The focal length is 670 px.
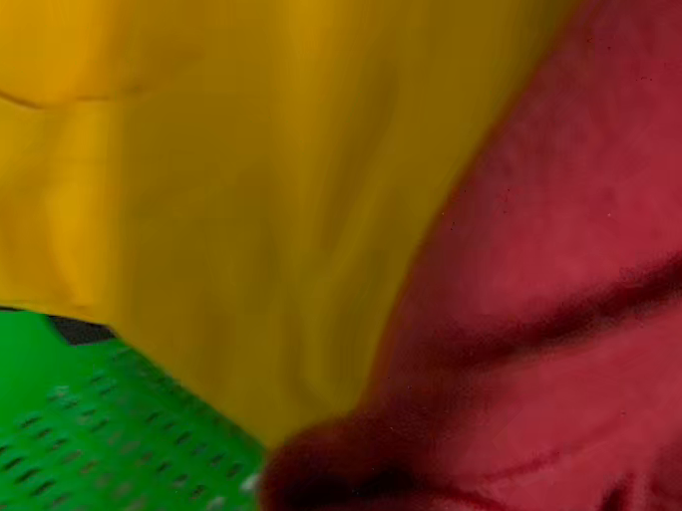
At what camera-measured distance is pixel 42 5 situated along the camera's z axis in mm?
178

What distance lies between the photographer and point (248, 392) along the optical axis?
0.553ft

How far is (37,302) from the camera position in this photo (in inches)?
7.68

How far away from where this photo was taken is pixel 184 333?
18.6 centimetres

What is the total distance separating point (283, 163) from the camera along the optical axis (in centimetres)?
16.7

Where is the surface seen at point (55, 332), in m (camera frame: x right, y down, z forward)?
(-0.082, 0.019, 0.213)

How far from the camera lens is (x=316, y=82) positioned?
6.28 inches

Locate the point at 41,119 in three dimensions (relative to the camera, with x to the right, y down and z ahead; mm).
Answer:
(-79, -35, 186)

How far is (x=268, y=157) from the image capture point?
0.557 feet

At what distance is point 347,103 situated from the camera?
0.505 feet

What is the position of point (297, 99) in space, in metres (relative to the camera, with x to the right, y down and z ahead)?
(-0.010, -0.037, 0.163)

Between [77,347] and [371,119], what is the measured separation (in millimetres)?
118

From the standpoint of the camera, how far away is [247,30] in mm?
167
